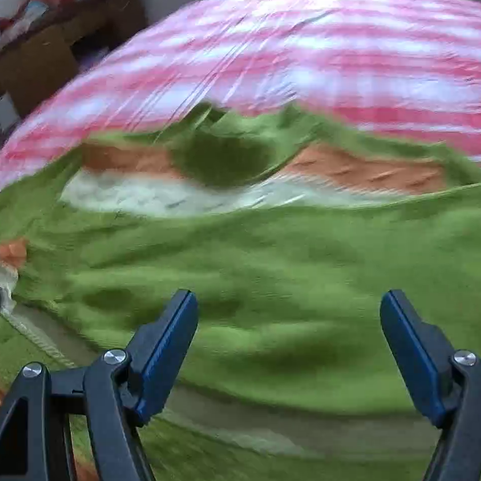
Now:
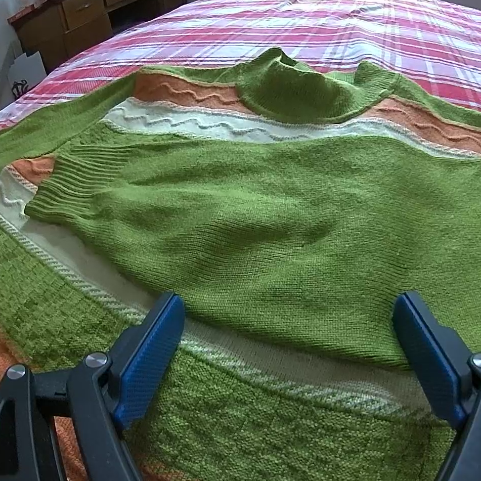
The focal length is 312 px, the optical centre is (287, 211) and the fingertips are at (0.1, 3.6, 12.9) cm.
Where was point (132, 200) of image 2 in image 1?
[87, 289]
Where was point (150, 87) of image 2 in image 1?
[97, 158]
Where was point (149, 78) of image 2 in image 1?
[94, 150]
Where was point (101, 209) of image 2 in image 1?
[66, 297]
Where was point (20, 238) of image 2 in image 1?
[13, 321]
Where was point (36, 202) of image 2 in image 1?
[19, 289]
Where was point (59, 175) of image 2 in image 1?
[32, 262]
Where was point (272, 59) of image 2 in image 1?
[199, 117]
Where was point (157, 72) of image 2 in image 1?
[99, 144]
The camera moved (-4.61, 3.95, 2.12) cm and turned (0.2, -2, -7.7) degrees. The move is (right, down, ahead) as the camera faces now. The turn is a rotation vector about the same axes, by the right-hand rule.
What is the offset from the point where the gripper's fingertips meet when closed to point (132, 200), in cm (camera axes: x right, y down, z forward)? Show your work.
Same point in image 1: (87, 289)
Lens distortion: too large to triangulate
Depth by eye ≈ 14.8 cm
Right of the camera ≈ -8.1 cm
Down from the camera ≈ -0.6 cm
Offset = (right, down, depth) - fingertips = (-8.1, -0.6, 14.8) - (0.1, 3.6, 12.9) = (-8.2, -4.2, 1.9) cm
Between the fingers? no
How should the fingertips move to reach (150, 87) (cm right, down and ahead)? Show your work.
Same point in image 1: (97, 158)
Lens distortion: too large to triangulate
Depth by eye ≈ 25.9 cm
Right of the camera ≈ -13.0 cm
Down from the camera ≈ -11.9 cm
Offset = (right, down, depth) - fingertips = (-13.0, -11.9, 25.9) - (0.1, 3.6, 12.9) = (-13.1, -15.5, 13.0) cm
Between the fingers? no
